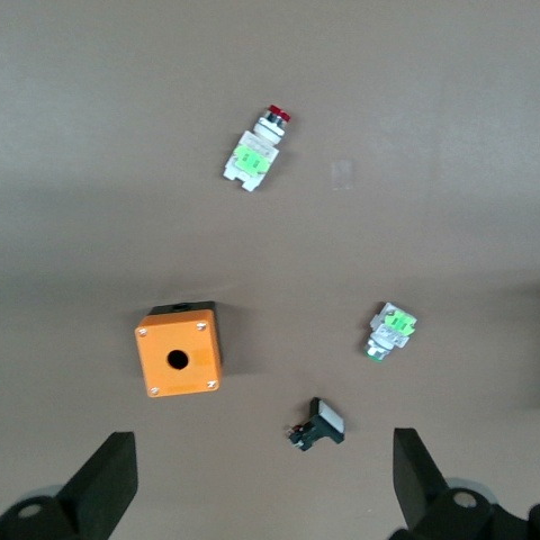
Ignore everything else; how wide is the orange box @ (177, 336)? Measure in cm. No need to be exact.
=> Just about 8 cm.
Say the depth of the orange box @ (177, 336). Measure in cm. No need to be exact.
=> Estimated at 43 cm.
